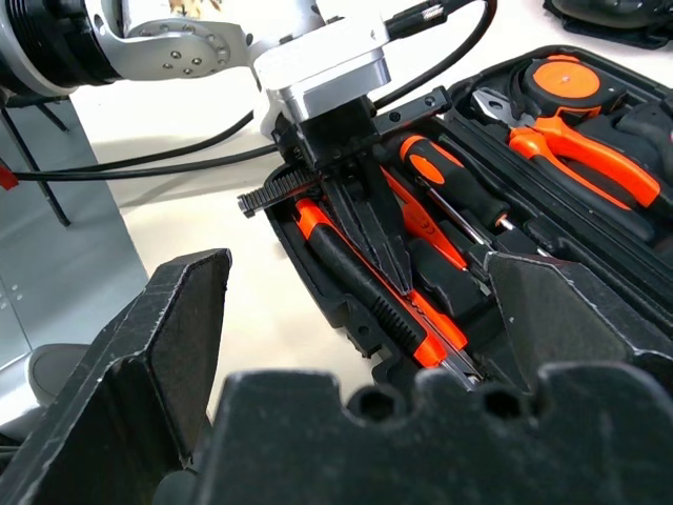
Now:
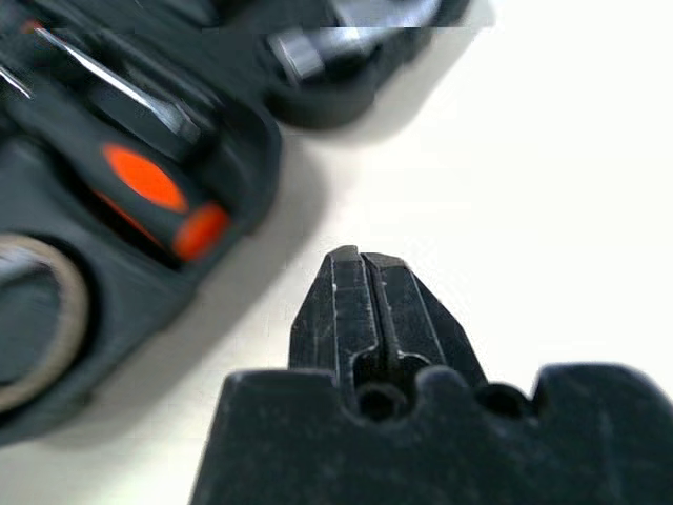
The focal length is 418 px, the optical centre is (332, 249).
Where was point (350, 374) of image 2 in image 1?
on the gripper
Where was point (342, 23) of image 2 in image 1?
out of view
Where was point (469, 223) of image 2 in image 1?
out of view
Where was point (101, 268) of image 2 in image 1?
hidden
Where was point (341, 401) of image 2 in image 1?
on the gripper
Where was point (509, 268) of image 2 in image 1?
out of view
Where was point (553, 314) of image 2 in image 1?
out of view
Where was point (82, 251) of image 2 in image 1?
hidden
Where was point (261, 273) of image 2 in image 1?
out of view
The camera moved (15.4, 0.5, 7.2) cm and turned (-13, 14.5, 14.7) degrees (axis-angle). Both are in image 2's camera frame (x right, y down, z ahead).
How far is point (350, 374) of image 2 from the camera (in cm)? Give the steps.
In image 1: it moves with the camera, so can't triangulate
Depth by eye ≈ 6.3 cm
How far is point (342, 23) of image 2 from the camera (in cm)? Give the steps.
In image 1: out of view, so can't triangulate
Depth by eye ≈ 18.0 cm
